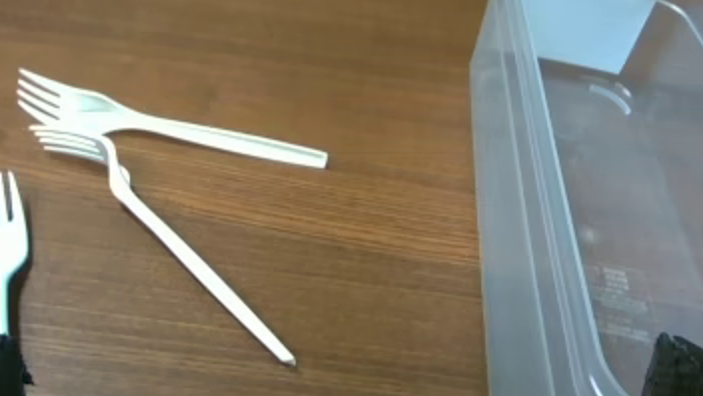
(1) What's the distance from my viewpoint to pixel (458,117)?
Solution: about 15.3 in
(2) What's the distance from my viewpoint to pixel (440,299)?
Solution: about 11.6 in
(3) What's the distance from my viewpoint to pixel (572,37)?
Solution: about 16.3 in
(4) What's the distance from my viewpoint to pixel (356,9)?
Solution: about 18.0 in
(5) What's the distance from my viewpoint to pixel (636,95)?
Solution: about 16.8 in
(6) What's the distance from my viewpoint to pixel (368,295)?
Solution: about 11.4 in
